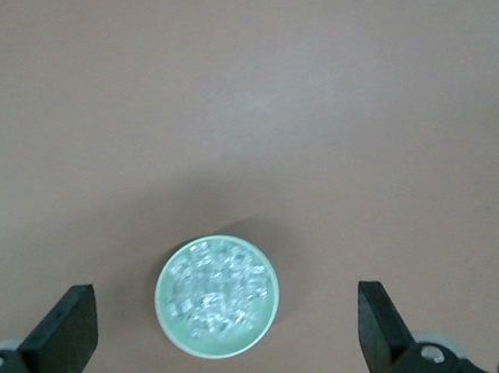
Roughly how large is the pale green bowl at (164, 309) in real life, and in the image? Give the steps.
Real size: about 13.6 cm
Edge pixels: (154, 297), (278, 297)
Apparent size = 278 - 154 = 124 px
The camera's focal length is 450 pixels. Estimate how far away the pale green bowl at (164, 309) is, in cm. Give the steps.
Depth = focal length * real size / apparent size = 450 * 13.6 / 124 = 49.4 cm
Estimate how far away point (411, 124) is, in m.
0.569
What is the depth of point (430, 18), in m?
0.579
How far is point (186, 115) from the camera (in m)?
0.549
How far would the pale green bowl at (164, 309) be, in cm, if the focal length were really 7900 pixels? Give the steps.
Depth = focal length * real size / apparent size = 7900 * 13.6 / 124 = 866.5 cm
